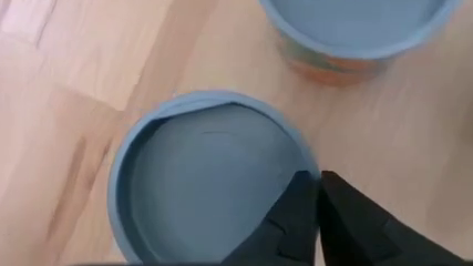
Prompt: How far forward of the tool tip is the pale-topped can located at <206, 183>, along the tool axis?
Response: 5 mm

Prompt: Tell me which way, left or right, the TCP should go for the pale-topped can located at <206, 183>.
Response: left

